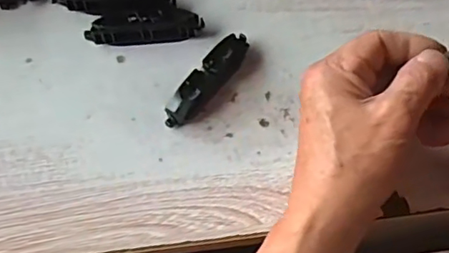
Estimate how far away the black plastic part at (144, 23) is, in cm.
38.6
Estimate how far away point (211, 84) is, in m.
0.36
